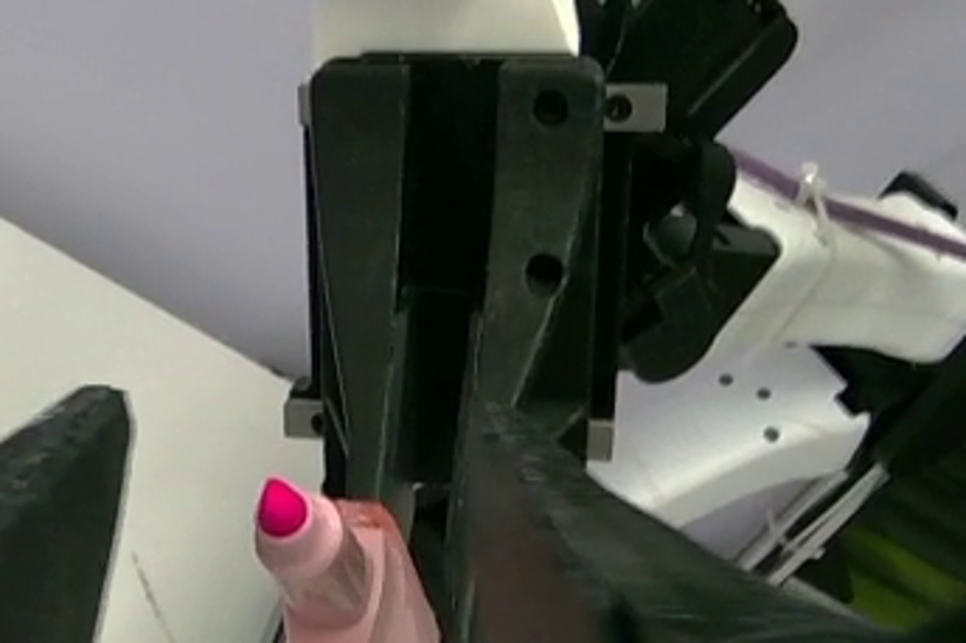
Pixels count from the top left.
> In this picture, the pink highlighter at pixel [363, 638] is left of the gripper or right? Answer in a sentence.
For the pink highlighter at pixel [363, 638], it's right.
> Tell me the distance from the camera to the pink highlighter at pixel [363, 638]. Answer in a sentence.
It's 5.5 in away.
